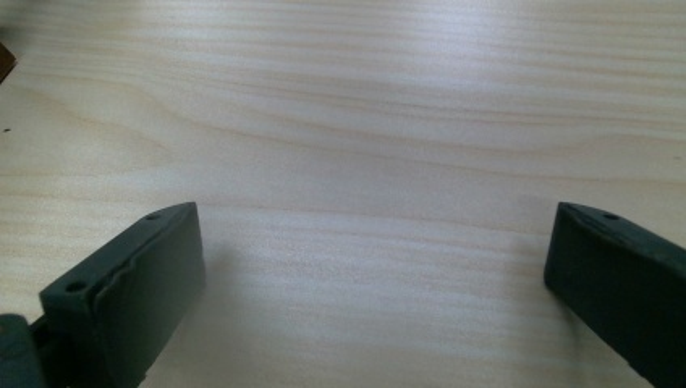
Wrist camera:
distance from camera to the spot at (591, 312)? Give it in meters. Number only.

0.074

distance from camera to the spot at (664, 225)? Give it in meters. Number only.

0.103

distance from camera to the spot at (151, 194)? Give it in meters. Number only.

0.108

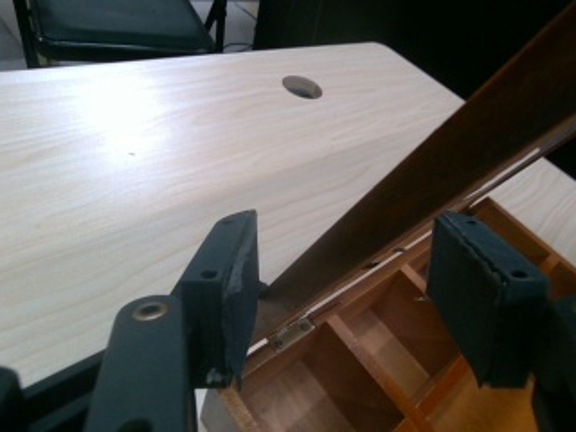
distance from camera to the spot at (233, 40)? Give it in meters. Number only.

1.558

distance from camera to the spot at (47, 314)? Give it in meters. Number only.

0.215

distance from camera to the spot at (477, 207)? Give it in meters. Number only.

0.310

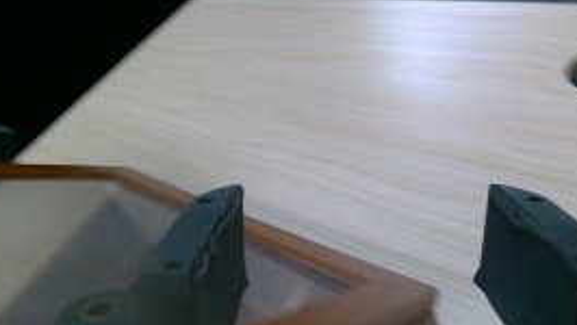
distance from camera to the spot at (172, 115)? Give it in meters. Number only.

0.516

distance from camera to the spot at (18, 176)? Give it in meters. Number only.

0.316

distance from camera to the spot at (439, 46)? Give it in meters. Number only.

0.428

